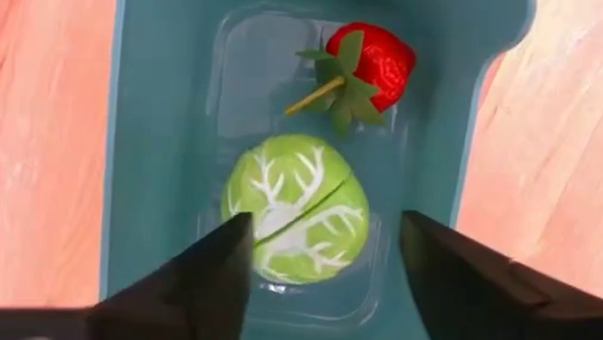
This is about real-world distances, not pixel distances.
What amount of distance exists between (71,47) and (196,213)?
3.50 inches

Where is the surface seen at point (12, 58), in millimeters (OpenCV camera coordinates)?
(-125, -48, 161)

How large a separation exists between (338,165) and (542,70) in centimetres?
10.5

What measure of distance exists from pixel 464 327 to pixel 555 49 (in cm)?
14.3

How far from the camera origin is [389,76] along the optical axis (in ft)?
0.451

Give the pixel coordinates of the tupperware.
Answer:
[160, 85]

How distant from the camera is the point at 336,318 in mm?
179

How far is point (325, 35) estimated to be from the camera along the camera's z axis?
0.158 meters

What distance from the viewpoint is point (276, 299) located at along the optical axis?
6.95 inches

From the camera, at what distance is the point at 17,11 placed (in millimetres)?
158

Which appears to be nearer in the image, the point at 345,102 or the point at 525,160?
the point at 345,102

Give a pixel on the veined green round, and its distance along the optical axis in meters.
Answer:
(295,209), 0.126 meters

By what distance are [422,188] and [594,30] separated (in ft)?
0.324

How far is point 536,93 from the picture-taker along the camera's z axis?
16.8 cm

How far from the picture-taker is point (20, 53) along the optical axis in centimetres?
16.1

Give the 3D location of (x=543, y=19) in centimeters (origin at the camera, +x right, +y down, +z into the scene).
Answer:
(10.1, -6.3, 16.3)

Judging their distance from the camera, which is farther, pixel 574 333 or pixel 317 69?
pixel 317 69

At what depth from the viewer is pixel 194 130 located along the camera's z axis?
0.514 feet
